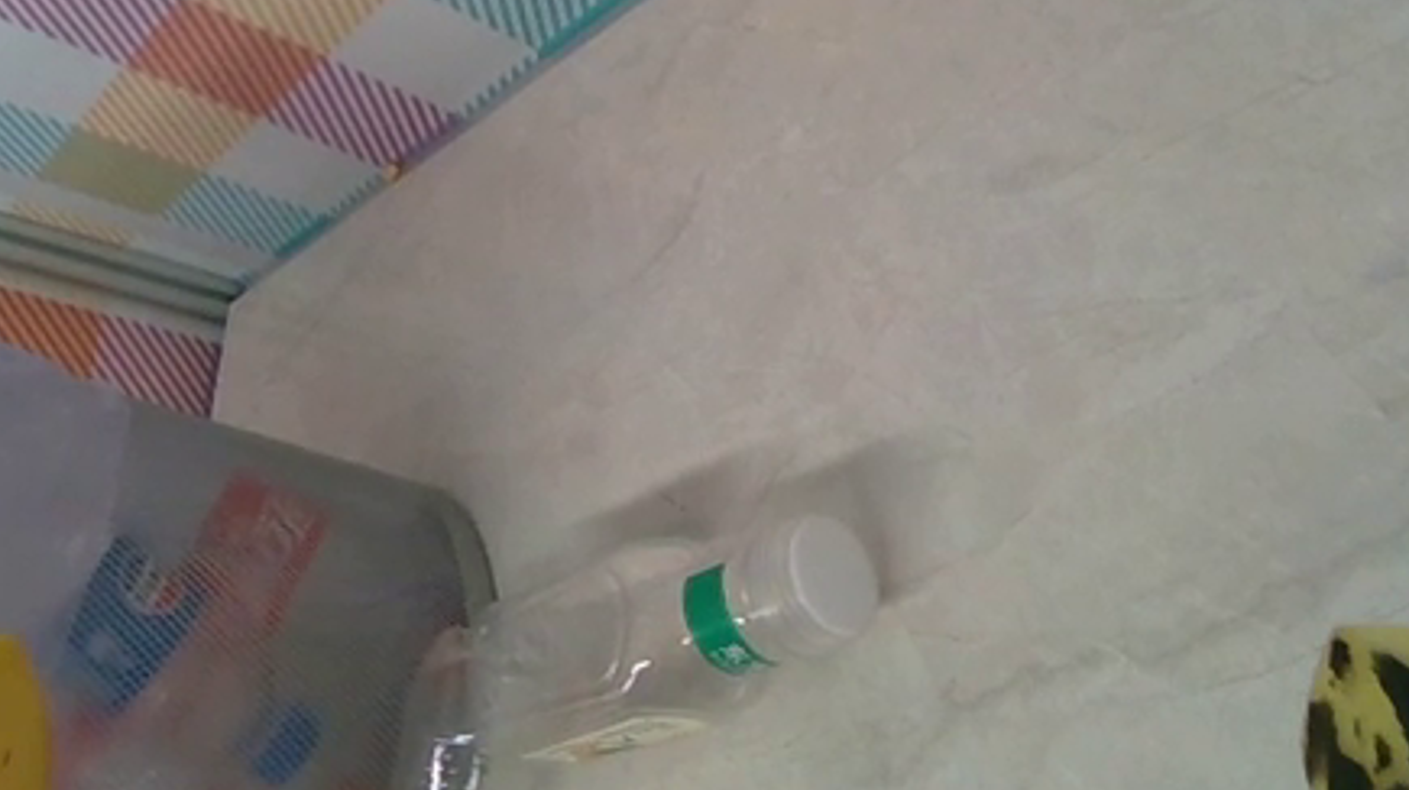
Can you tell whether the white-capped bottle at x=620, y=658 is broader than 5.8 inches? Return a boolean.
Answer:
false
